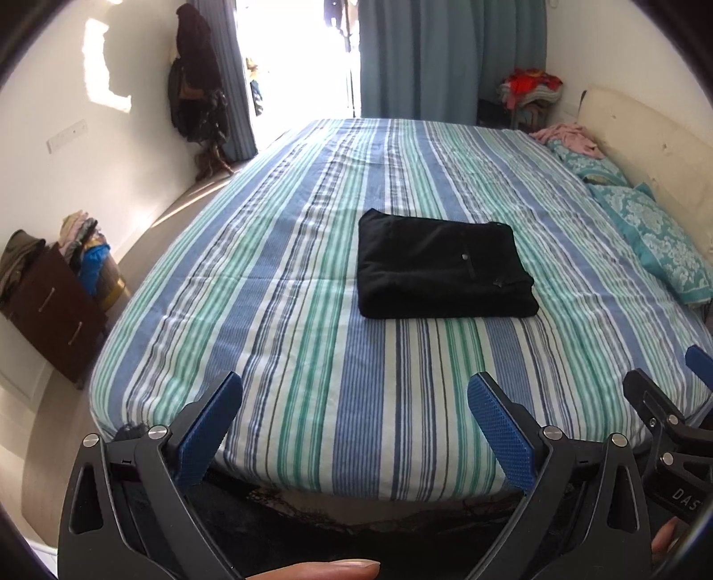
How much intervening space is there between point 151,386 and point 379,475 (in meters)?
0.361

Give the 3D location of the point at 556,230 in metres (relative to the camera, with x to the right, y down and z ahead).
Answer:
(0.576, -0.183, 0.607)

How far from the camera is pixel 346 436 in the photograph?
0.935 feet

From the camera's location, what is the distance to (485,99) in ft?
5.874

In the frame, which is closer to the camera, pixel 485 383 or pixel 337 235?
pixel 485 383

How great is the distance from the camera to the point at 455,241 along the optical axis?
1.529 feet

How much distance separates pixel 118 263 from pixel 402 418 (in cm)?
211.8

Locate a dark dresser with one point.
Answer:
[48,312]

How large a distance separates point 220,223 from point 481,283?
0.635 m

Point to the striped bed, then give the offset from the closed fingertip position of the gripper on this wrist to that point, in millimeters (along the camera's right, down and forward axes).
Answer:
(311,357), offset (-57, 50, 237)

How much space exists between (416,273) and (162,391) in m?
0.433

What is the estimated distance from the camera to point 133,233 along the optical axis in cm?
157.1

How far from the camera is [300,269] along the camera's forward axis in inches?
20.24

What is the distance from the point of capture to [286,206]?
687mm

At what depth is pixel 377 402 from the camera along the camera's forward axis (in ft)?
1.025

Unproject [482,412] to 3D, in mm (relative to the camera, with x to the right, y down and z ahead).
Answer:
(53, 48, 96)

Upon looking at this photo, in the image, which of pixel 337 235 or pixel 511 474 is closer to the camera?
pixel 511 474

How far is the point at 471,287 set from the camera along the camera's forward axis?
0.392m

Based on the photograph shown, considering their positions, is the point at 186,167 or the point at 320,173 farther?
the point at 186,167
